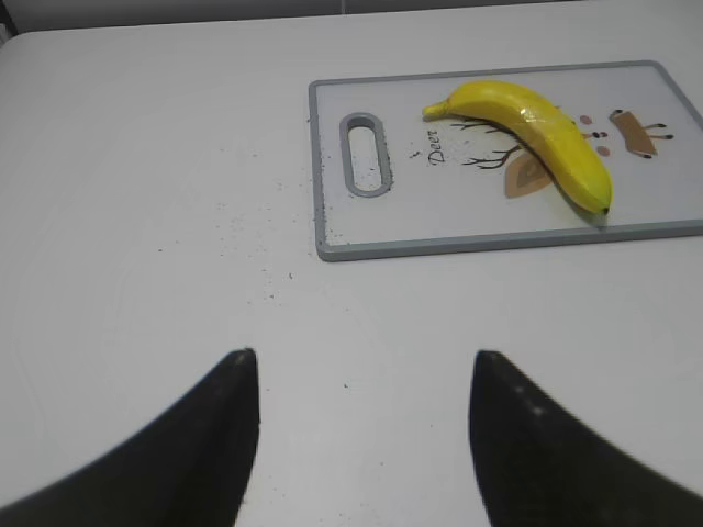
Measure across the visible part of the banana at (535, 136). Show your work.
Actual size ≈ 16.2 cm
Edge pixels: (454, 90), (610, 179)
Size in the image = √((610 - 454)² + (179 - 90)²) = 180 px
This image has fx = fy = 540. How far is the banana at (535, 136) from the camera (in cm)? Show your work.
Distance = focal length · actual size / size in the image = 540 · 16.2 / 180 = 48.6 cm
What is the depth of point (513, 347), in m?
0.37
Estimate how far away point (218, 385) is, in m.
0.10
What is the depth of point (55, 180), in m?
0.49
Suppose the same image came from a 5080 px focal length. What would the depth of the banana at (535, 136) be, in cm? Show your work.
Distance = focal length · actual size / size in the image = 5080 · 16.2 / 180 = 457.2 cm
